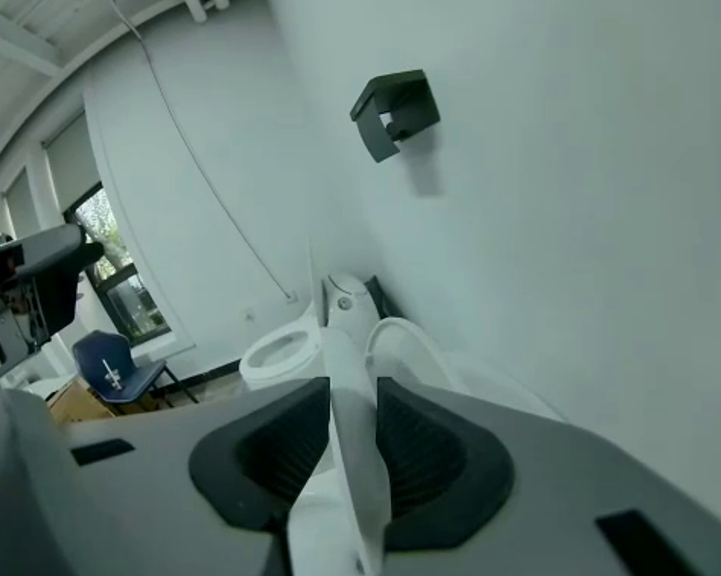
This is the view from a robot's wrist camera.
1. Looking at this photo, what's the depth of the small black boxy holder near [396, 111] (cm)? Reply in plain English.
The estimated depth of the small black boxy holder near [396, 111] from the camera is 42.5 cm.
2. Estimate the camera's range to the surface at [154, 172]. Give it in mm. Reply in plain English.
The surface at [154, 172] sits 1051 mm from the camera.
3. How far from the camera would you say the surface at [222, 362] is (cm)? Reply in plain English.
In this image, the depth of the surface at [222, 362] is roughly 158.3 cm.
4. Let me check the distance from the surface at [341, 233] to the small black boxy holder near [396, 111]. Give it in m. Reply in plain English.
In the real scene, the surface at [341, 233] and the small black boxy holder near [396, 111] are separated by 1.065 m, point to point.
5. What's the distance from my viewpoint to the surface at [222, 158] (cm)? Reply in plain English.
The camera is separated from the surface at [222, 158] by 114.4 cm.
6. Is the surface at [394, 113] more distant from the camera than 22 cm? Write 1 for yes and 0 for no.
1
